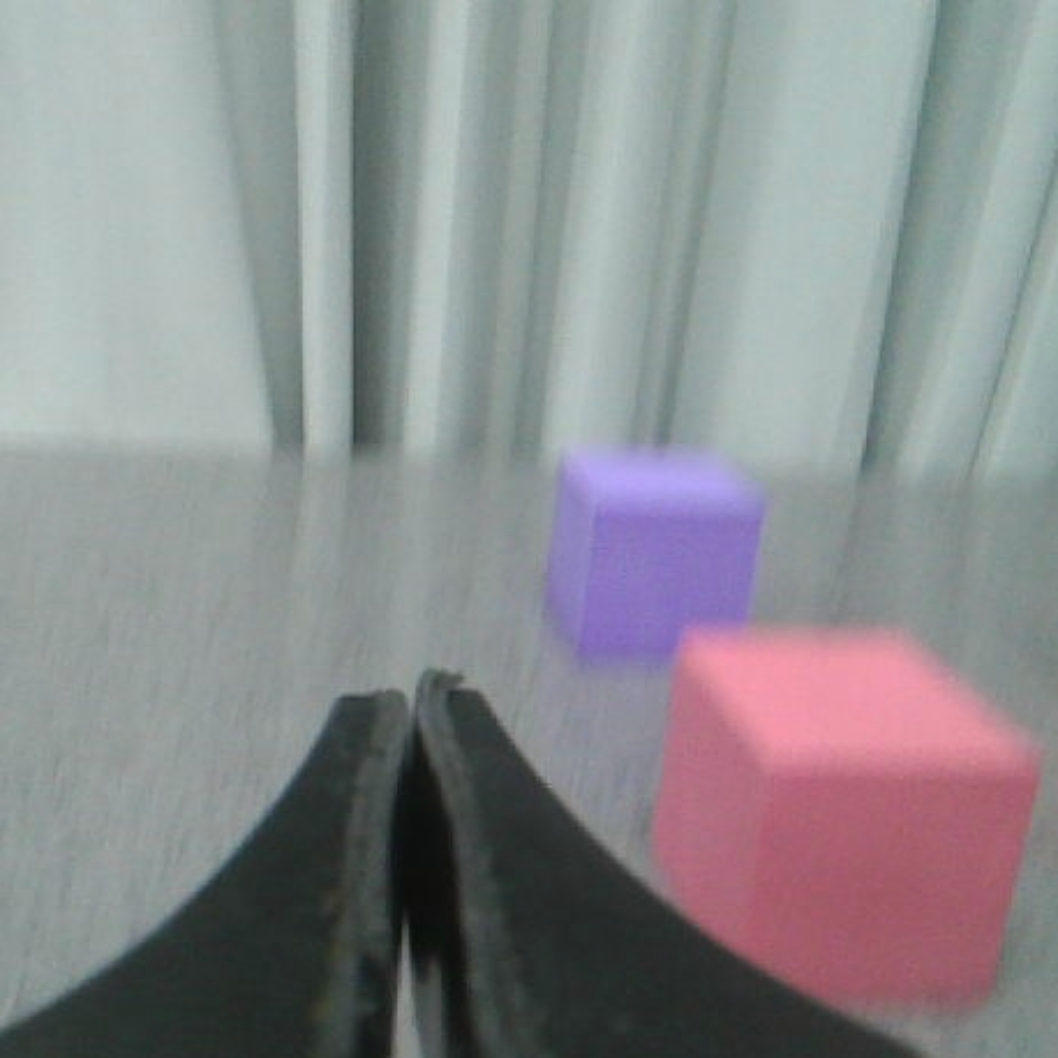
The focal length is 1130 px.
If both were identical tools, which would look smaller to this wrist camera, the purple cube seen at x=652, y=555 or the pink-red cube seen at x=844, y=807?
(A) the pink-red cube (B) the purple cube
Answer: B
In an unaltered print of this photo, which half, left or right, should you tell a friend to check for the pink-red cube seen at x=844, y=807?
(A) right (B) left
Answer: A
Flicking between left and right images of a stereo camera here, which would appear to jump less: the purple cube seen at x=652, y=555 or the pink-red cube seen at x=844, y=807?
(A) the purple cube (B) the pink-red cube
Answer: A
